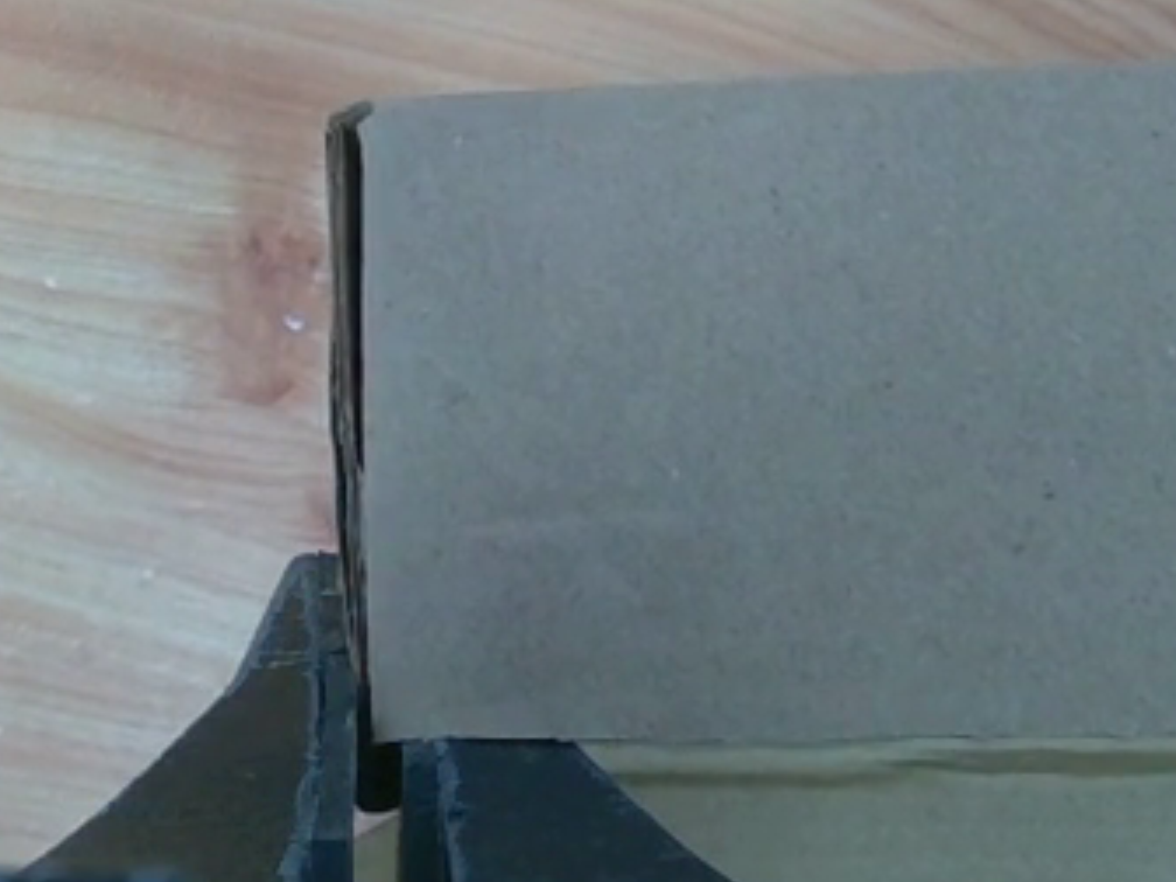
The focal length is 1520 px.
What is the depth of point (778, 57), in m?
0.205
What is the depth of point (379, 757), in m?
0.098
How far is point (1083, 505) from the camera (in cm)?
9.5
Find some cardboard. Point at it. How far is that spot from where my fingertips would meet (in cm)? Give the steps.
Where the fingertips would meet: pixel (379, 594), depth ≈ 14.9 cm
Cardboard: pixel (1167, 400), depth ≈ 9.6 cm
Forward = object depth - fingertip depth = 9.6 - 14.9 = -5.3 cm
Right of the fingertips ≈ 5.1 cm
Down from the fingertips ≈ -1.8 cm
Straight-line distance = √(forward² + right² + down²) = √((-5.3)² + 5.1² + (-1.8)²) = 7.6 cm
